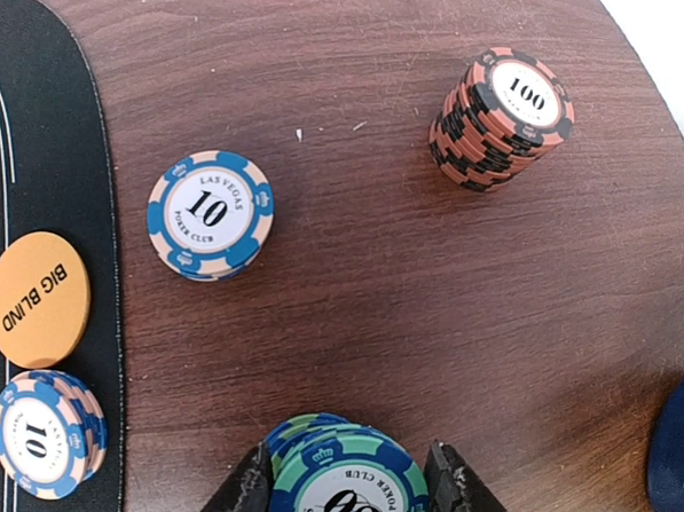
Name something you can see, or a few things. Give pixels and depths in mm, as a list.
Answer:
- orange BIG BLIND button (38, 299): 106 mm

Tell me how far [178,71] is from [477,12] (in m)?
0.16

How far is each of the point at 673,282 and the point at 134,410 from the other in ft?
0.81

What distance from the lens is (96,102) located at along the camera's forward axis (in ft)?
0.43

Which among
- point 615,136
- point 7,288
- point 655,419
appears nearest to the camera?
point 7,288

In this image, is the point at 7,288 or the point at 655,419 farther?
the point at 655,419

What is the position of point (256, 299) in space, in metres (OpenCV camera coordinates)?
(-0.028, 0.014, 0.123)

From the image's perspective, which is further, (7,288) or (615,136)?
(615,136)

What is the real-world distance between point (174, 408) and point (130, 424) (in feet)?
0.06

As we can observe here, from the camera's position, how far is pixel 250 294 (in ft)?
0.41

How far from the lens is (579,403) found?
0.420 ft

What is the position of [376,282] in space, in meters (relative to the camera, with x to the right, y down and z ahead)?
(0.012, 0.009, 0.130)

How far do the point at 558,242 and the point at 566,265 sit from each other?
0.40 inches

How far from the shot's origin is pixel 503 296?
135mm

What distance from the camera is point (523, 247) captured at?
141mm

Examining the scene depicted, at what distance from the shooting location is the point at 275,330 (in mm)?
122

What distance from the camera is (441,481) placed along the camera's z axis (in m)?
0.08

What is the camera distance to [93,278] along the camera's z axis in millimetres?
115
